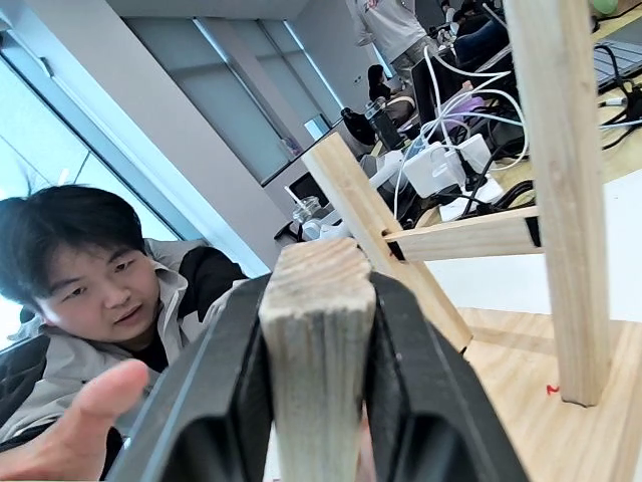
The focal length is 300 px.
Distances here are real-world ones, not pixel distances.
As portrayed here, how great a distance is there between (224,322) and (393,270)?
192 millimetres

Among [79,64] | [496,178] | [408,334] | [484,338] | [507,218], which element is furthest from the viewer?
[79,64]

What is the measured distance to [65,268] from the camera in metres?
0.392

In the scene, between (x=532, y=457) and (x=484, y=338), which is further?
(x=484, y=338)

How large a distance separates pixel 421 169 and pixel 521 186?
7.06 inches

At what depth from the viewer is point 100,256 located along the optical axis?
415mm

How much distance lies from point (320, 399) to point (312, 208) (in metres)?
0.819

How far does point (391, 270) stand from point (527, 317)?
113 millimetres

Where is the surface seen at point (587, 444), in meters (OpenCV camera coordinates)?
(0.141, 0.098, 0.159)

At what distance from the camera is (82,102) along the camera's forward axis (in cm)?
153.4

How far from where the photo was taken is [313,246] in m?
0.098

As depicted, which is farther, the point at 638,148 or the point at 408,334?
the point at 638,148

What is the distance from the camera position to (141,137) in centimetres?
153.6

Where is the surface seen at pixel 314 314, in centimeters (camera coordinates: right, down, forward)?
(-0.1, 1.2, 6.5)

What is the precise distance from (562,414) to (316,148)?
242 mm

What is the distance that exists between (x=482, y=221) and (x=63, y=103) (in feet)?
7.065

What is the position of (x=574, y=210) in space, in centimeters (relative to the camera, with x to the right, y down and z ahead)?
(10.3, -2.0, 12.4)

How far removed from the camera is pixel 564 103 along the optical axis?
0.364 ft

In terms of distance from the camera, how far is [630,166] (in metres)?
0.345

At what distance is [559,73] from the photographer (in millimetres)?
107

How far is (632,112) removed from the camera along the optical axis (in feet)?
1.321

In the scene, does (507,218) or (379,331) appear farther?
(507,218)

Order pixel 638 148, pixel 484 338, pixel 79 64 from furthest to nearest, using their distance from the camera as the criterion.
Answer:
pixel 79 64, pixel 638 148, pixel 484 338
